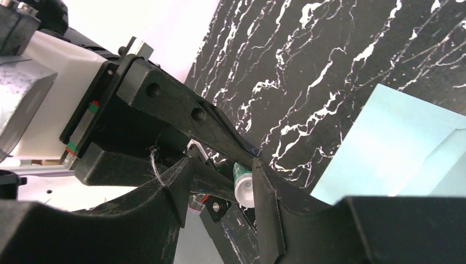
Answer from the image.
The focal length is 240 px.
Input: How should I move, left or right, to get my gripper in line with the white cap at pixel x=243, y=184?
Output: right
